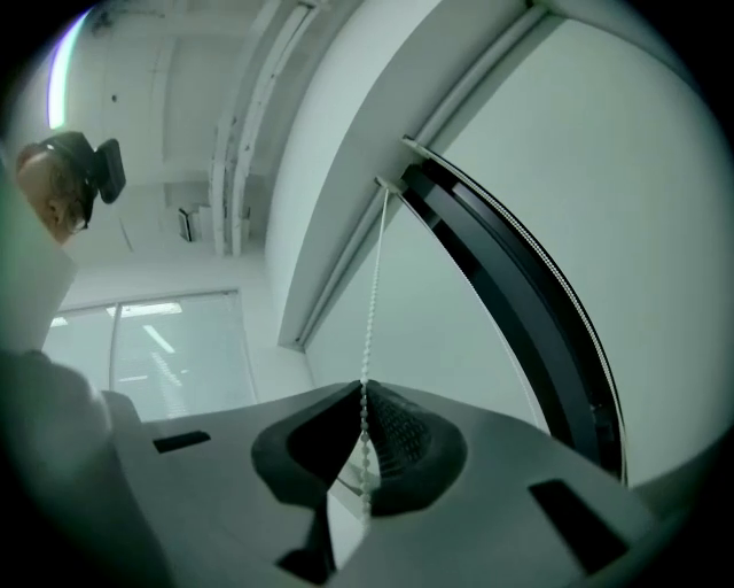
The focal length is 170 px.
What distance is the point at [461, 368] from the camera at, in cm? About 38.5 cm from the camera.
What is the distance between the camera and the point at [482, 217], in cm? About 37.2 cm from the camera.
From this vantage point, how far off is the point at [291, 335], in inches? 47.8 in, roughly.
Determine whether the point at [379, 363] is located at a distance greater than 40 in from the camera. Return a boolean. False
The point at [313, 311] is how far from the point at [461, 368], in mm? Roughly 824 mm in a straight line.
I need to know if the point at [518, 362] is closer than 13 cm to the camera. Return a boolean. False
